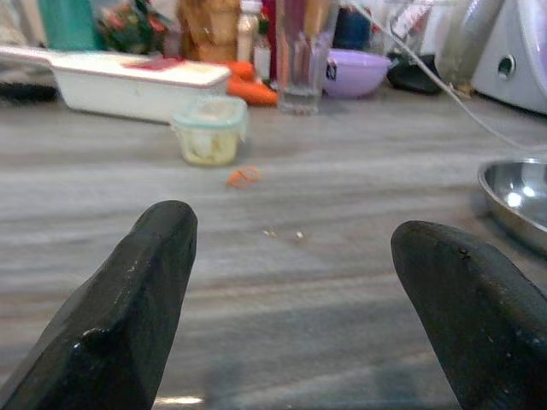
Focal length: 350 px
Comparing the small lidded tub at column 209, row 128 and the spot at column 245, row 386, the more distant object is the small lidded tub at column 209, row 128.
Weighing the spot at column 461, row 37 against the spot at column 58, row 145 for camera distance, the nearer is the spot at column 58, row 145.
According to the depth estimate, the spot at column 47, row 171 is 30.3 centimeters from the camera.
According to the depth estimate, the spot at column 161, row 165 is 32.9 centimeters from the camera.
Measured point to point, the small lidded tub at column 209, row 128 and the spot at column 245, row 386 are 21.9 centimeters apart.
